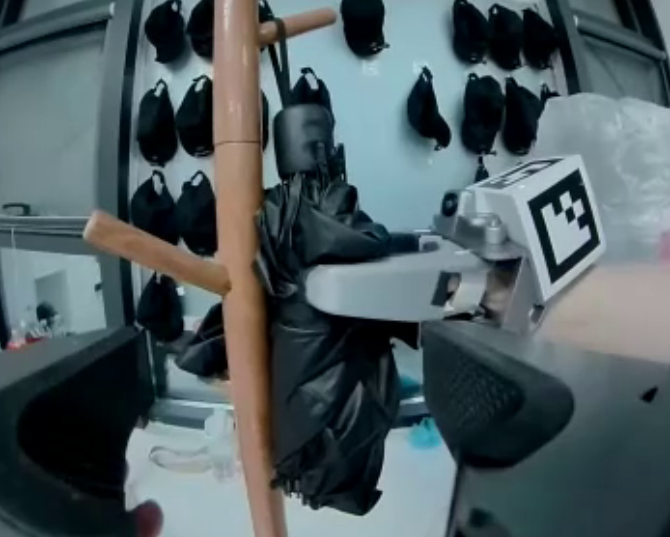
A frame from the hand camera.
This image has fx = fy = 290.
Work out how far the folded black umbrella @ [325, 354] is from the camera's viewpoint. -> Close to 167 mm.
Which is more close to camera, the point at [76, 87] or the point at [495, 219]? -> The point at [495, 219] is nearer.
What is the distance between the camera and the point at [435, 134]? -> It's 808 mm away.
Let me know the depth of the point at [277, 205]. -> I'd say 167 mm.
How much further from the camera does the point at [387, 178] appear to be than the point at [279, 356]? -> 722 mm behind.
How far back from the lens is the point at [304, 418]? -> The point at [304, 418] sits about 170 mm away.
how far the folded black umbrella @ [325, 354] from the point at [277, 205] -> Looks like 90 mm.
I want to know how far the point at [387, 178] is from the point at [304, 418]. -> Approximately 839 mm.
